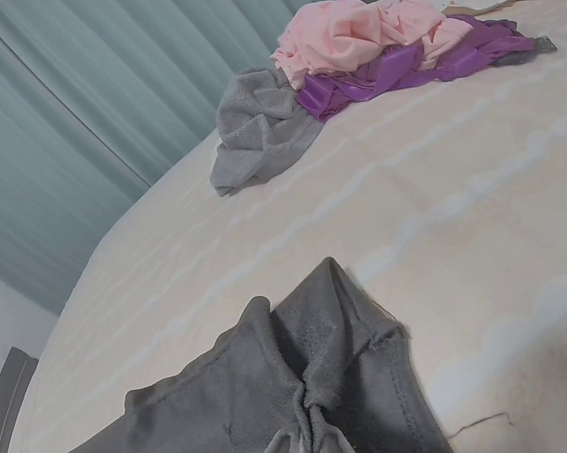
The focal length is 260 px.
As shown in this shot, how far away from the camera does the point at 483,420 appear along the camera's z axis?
58mm

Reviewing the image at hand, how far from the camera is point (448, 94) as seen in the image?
23.7 cm

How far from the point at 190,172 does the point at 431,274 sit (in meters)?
0.669

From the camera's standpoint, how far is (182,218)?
42.4cm

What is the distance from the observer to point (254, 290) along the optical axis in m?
0.183

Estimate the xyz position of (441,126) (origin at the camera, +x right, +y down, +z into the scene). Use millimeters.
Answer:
(130, -90, 201)

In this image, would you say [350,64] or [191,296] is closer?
[191,296]

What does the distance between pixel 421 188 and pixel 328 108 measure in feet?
0.816

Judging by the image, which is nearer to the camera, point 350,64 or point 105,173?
point 350,64

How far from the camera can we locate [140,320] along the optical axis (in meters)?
0.268

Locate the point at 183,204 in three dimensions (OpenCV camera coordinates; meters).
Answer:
(-0.182, -0.044, 0.479)

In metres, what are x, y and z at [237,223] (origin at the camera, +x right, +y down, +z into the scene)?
(-0.048, -0.004, 0.279)

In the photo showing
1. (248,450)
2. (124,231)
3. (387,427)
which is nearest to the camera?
(387,427)

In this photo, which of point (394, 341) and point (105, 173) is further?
point (105, 173)

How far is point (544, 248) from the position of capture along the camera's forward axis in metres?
0.087

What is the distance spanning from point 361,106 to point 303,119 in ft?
0.253

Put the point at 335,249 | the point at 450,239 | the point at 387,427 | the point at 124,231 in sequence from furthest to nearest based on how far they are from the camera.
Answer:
the point at 124,231
the point at 335,249
the point at 450,239
the point at 387,427

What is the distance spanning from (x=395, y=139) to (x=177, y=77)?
4.802ft

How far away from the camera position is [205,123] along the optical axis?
1444mm

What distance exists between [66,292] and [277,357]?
8.347ft

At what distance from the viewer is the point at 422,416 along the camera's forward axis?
6.8cm

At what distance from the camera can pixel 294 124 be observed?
1.119ft

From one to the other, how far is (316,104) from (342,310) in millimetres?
320
